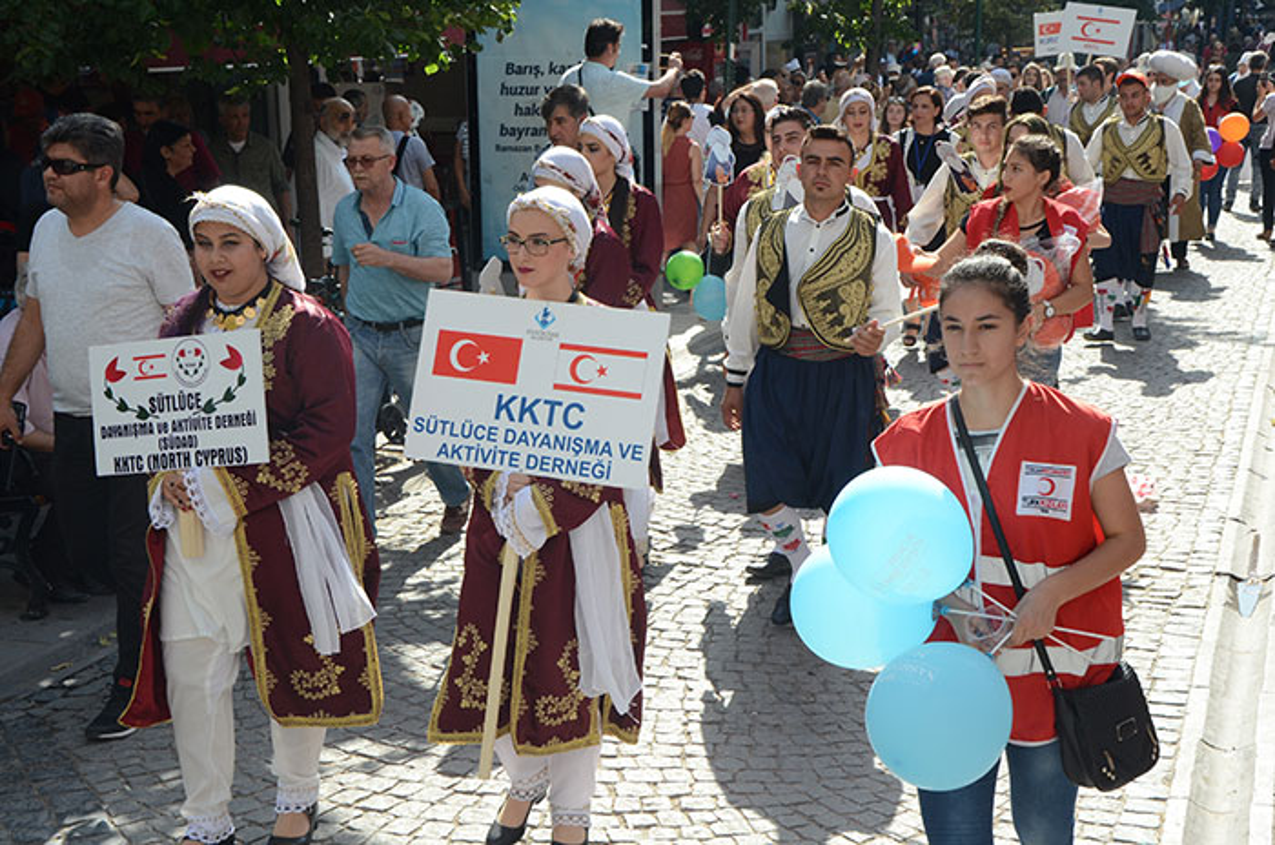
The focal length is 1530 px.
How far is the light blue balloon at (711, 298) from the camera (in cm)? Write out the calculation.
Edges: (709, 274), (709, 321)
Physical size: about 31.0 cm
Size in pixels = 321 - 274 = 47 px
Distance = focal length * physical size / size in pixels = 1530 * 31.0 / 47 = 1009.1 cm
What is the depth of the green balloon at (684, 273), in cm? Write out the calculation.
Edges: (684, 249), (684, 291)
Physical size: about 28.8 cm
Size in pixels = 291 - 249 = 42 px
Distance = focal length * physical size / size in pixels = 1530 * 28.8 / 42 = 1049.1 cm
